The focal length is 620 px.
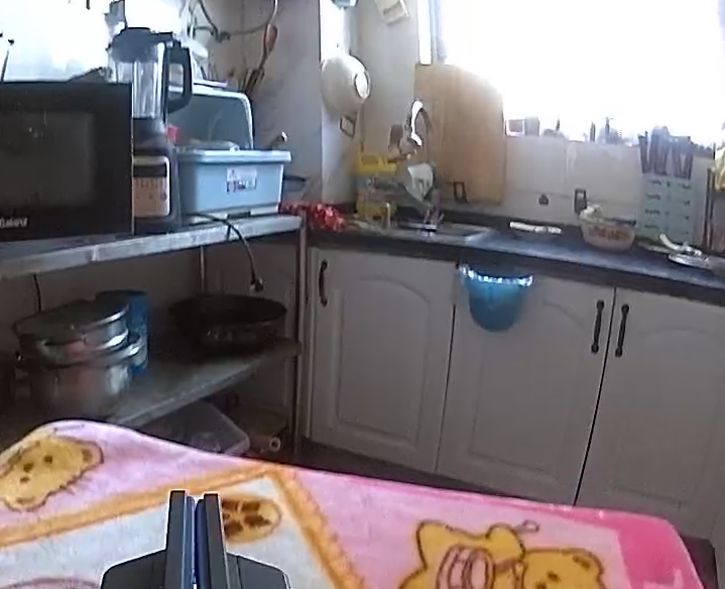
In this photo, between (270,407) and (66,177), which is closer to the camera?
(66,177)

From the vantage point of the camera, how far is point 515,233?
1845 mm

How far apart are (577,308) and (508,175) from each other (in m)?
0.730

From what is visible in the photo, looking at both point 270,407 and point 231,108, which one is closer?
point 231,108

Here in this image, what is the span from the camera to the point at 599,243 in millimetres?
1727

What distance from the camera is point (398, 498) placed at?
2.176ft

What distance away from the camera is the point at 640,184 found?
184.7 cm

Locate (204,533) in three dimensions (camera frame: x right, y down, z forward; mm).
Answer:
(-27, 42, 101)

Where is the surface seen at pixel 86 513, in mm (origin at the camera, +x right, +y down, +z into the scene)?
(-279, 228, 565)

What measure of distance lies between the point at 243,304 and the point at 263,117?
0.665m

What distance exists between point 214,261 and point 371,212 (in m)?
0.531

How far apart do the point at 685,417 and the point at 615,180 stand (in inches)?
32.29

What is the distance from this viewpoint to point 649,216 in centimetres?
181.4

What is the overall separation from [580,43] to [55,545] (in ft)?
6.946

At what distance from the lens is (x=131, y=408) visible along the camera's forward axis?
46.38 inches

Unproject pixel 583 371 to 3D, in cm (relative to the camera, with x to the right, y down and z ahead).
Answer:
(56.2, 17.5, 147.7)

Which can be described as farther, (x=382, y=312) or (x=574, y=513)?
(x=382, y=312)

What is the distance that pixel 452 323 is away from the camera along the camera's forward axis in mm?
1600

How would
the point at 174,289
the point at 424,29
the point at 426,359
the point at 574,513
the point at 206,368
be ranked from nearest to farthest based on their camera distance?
1. the point at 574,513
2. the point at 206,368
3. the point at 426,359
4. the point at 174,289
5. the point at 424,29

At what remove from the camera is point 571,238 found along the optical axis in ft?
6.071

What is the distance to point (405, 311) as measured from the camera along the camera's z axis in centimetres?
165.2

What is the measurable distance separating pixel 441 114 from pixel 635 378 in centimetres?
108.0

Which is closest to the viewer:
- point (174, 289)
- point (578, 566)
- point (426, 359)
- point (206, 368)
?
point (578, 566)
